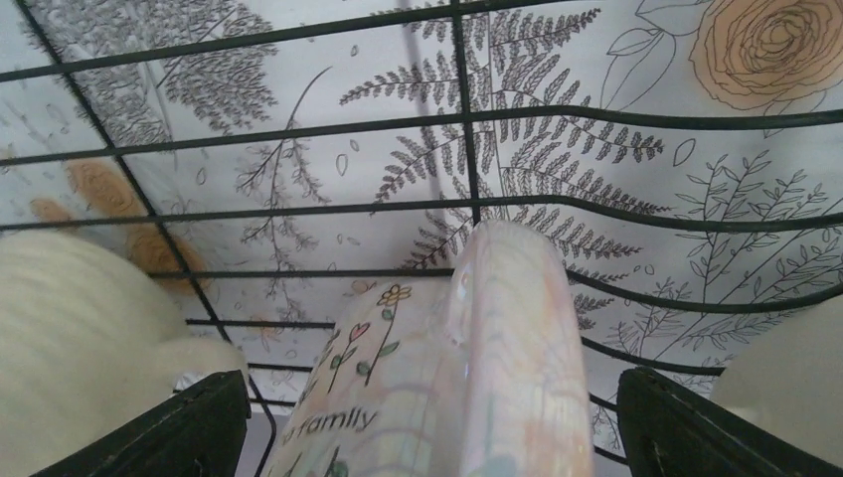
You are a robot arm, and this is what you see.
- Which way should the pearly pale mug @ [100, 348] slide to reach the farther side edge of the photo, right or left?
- Right
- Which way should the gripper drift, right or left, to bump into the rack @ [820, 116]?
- Right
